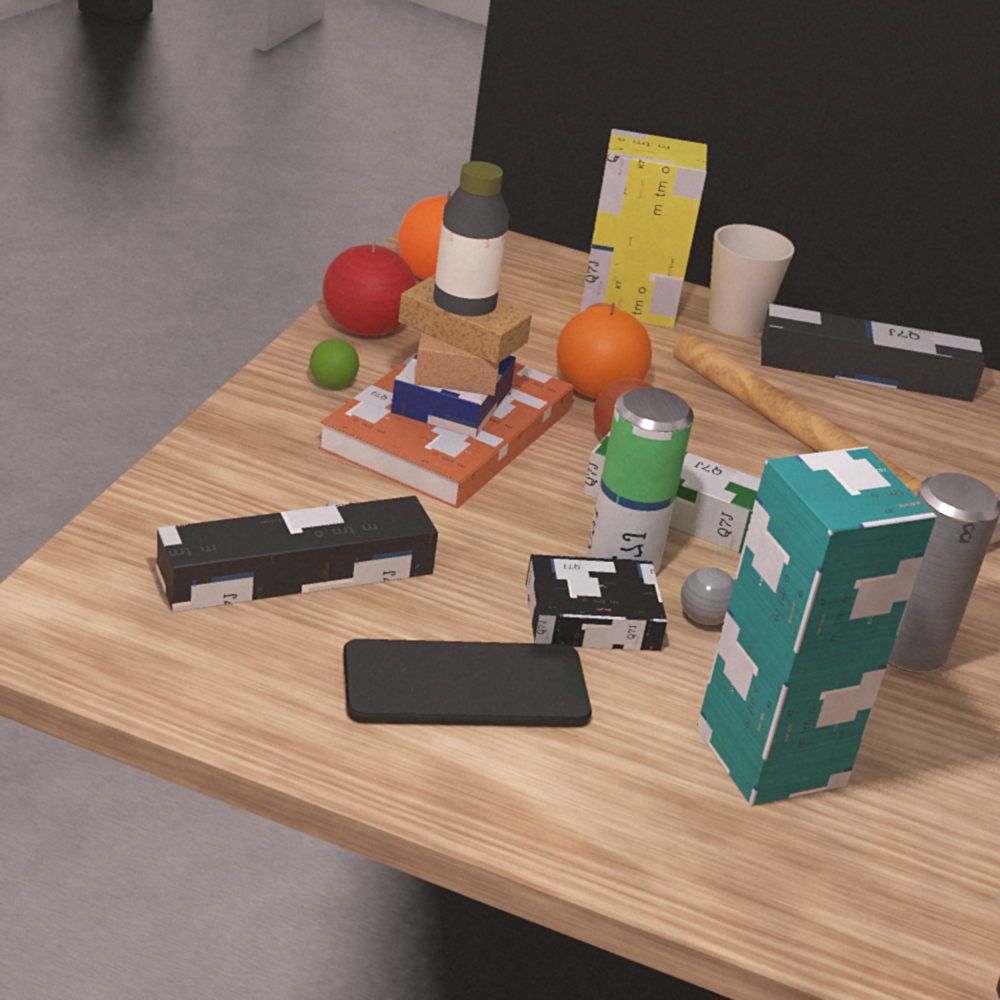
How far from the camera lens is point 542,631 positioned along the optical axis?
1111 mm

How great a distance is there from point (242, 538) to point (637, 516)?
0.266 m

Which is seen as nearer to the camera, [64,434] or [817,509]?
[817,509]

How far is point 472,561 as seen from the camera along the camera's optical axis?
3.891 ft

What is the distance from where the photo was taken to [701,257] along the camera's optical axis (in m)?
1.744

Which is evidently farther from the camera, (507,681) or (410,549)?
(410,549)

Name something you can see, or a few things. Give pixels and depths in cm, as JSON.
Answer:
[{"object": "book", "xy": [439, 449], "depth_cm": 125.5}, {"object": "can", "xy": [640, 475], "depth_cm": 113.2}]

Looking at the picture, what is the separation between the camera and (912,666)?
1138 millimetres

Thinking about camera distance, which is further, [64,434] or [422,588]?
[64,434]

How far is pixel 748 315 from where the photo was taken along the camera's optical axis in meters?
1.501

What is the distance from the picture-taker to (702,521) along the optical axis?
48.70 inches

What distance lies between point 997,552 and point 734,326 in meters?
0.344

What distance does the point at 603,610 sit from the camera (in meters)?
1.115

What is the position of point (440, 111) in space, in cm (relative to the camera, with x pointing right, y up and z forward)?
(-13.2, 86.4, 375.8)

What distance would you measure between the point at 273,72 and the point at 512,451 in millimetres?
2745

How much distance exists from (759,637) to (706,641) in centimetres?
16.2

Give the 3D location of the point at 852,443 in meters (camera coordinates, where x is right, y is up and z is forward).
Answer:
(0.279, 0.045, 1.337)

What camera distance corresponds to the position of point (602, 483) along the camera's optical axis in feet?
3.809
